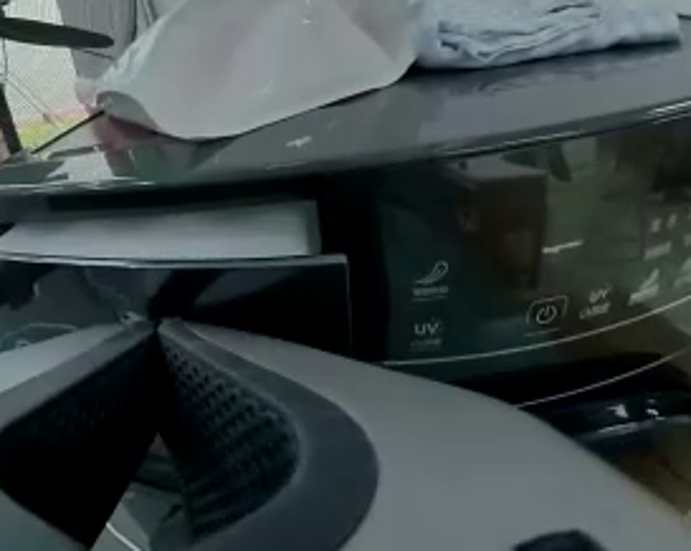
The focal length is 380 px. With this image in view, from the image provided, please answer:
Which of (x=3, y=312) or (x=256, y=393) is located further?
(x=3, y=312)

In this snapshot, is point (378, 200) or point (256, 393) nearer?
point (256, 393)

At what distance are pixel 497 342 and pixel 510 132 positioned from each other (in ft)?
0.28

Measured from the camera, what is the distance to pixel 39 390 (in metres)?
0.06

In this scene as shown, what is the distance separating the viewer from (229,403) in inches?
3.55

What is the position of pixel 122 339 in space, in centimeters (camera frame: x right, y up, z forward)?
(-5.5, -2.0, 9.3)

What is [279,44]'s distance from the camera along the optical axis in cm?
16.4

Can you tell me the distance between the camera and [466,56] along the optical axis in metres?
0.21

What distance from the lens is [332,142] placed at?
0.15m

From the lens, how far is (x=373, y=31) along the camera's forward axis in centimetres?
20.2

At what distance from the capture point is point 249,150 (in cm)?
15.0

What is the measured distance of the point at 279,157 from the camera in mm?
140

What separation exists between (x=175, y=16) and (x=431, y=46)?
157 millimetres

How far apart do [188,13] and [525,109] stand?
0.14 m

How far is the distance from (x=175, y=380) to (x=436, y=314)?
0.10 m

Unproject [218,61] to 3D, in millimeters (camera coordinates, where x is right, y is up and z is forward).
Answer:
(-51, 94, 147)

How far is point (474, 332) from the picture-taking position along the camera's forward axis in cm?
17.6

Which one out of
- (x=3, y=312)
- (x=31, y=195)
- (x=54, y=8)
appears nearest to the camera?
(x=3, y=312)

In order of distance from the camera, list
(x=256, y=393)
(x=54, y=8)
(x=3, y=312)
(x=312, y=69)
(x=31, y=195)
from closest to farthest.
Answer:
(x=256, y=393), (x=3, y=312), (x=31, y=195), (x=312, y=69), (x=54, y=8)

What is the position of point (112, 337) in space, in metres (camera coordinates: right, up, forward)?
(-0.058, -0.020, 0.092)

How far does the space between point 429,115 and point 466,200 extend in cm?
4.4

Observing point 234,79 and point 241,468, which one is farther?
point 234,79

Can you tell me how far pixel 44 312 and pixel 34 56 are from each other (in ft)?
2.93
